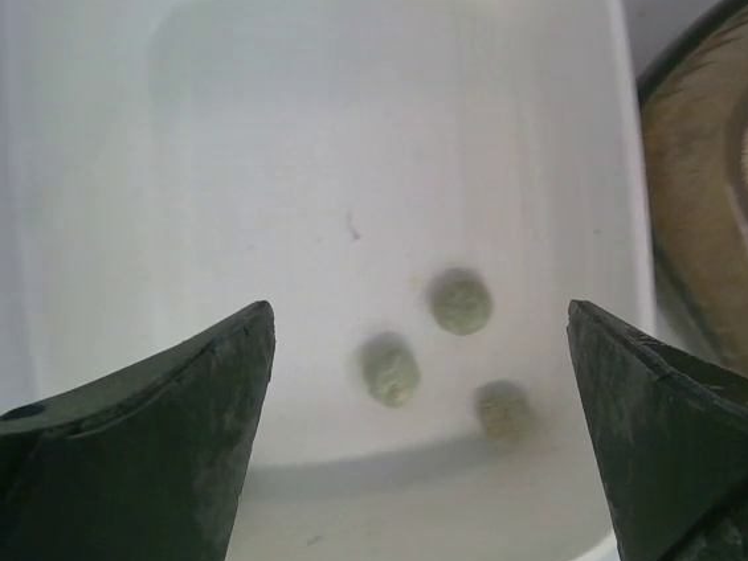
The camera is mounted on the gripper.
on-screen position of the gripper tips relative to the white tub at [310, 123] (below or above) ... Below
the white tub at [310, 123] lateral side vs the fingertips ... Left
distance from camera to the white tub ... 303 mm
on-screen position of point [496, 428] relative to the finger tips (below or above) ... Below
